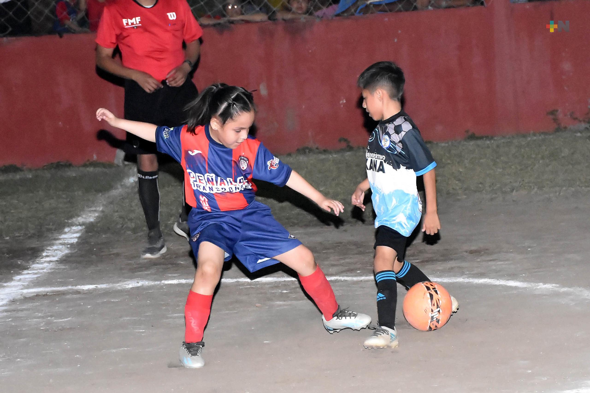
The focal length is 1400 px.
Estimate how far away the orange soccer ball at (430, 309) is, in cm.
753.5
